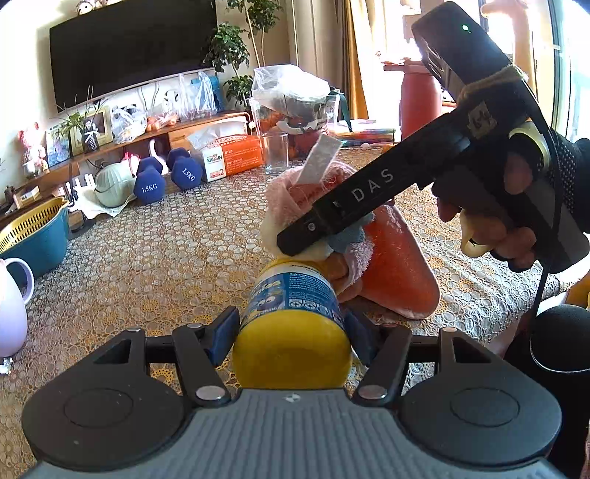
**Give me the range from the camera to the slipper near (x=395, y=257). Answer in a sentence.**
Along the camera's viewing axis, the slipper near (x=395, y=257) is 0.192 m out.

**Give me the range from the camera to the spot at (x=84, y=296). Answer in a sentence.**
Along the camera's viewing axis, the spot at (x=84, y=296) is 0.257 m out.

**Give me the range from the camera to the spot at (x=186, y=307). Answer in a sentence.**
Along the camera's viewing axis, the spot at (x=186, y=307) is 0.243 m out.

**Give me the range from the camera to the spot at (x=399, y=367). Answer in a sentence.**
Along the camera's viewing axis, the spot at (x=399, y=367) is 0.068 m out.

**Give me the range from the camera to the spot at (x=68, y=336). Answer in a sentence.**
Along the camera's viewing axis, the spot at (x=68, y=336) is 0.205 m out.

